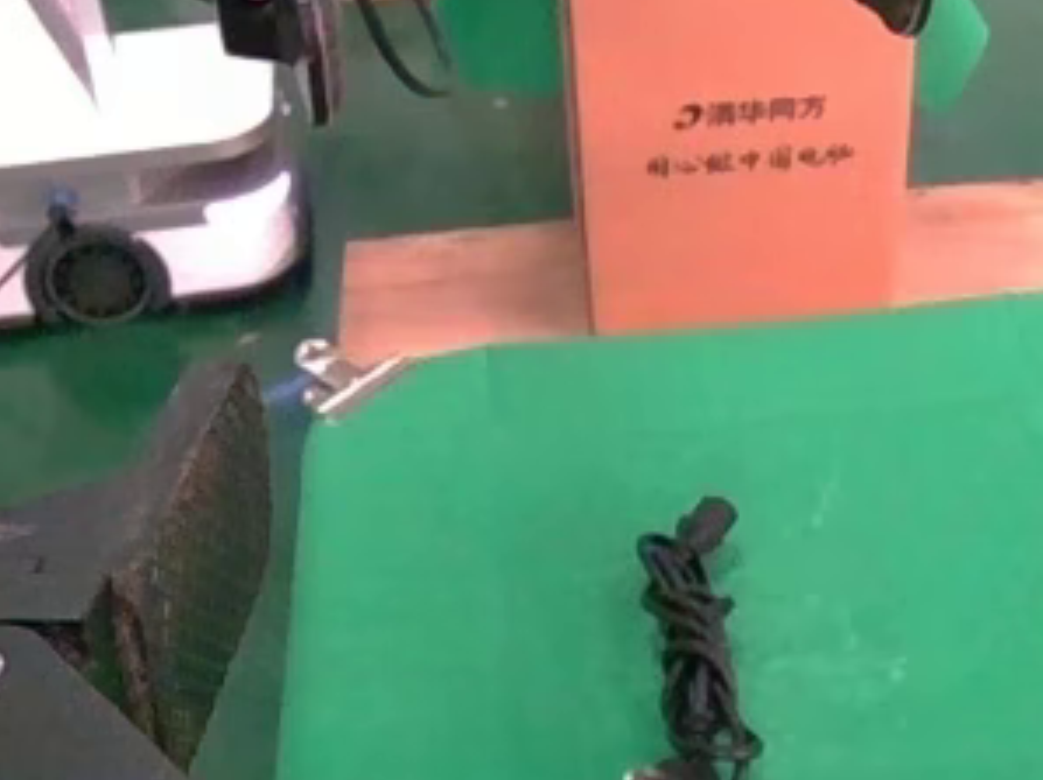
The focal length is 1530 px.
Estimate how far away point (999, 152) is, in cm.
235.7
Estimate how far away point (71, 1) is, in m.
2.104
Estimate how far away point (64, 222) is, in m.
2.163
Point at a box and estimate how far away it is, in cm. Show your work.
Position in the image: (743, 78)
Edges: (568, 114), (907, 100)
Span in pixels = √((907 - 568)² + (114 - 100)²) = 339 px
Real span ≈ 40.0 cm
Distance from the camera = focal length · real span / span in pixels = 1530 · 40.0 / 339 = 180.5 cm
